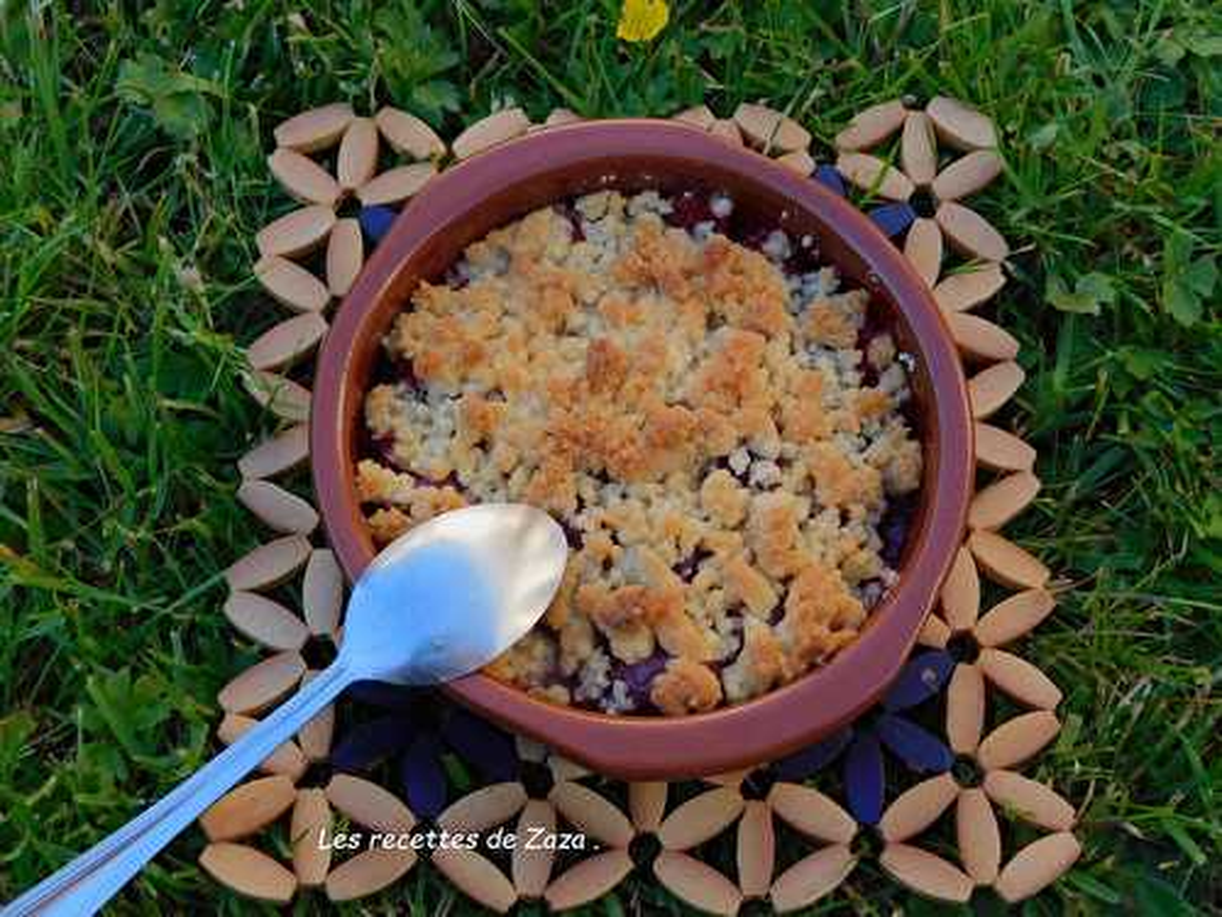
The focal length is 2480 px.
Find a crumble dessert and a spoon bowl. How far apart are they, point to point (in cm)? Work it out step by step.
Crumble dessert: at (656, 441), depth ≈ 55.5 cm
Spoon bowl: at (453, 595), depth ≈ 53.9 cm
Offset in the image plane ≈ 5.6 cm
Depth offset = 55.5 − 53.9 = 1.6 cm
Straight-line distance = √(offset in the image plane² + depth offset²) = √(5.6² + 1.6²) = 5.8 cm
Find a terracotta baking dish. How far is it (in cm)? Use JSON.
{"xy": [756, 194], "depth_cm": 57.9}
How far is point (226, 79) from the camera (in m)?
0.635
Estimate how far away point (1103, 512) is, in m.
0.600
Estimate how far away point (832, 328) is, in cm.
57.2
